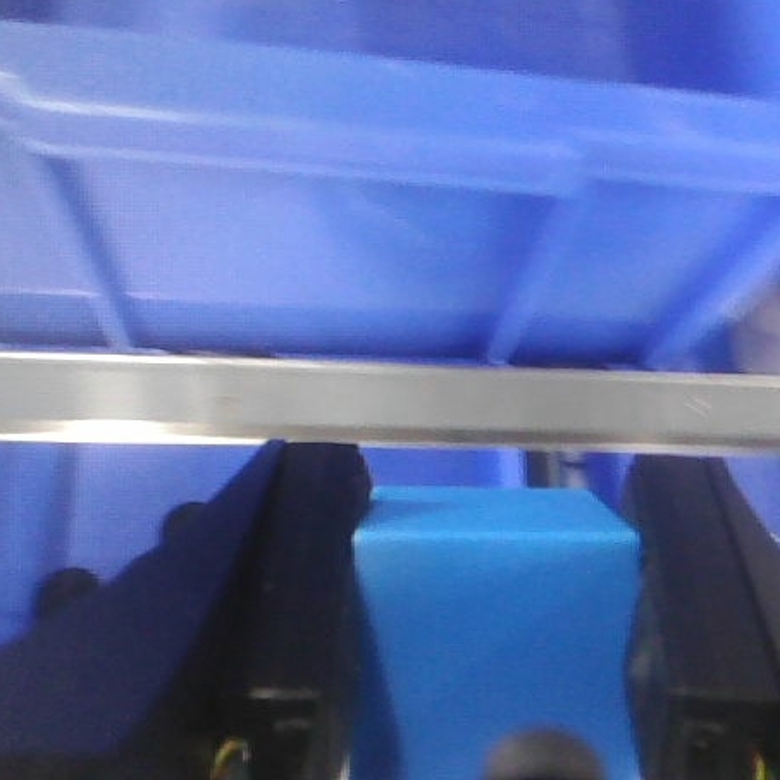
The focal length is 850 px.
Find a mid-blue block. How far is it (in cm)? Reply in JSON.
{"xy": [496, 624], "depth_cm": 9.8}
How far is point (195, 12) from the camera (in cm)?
41.1
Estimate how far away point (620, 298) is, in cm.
31.9
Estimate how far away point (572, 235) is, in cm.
26.6
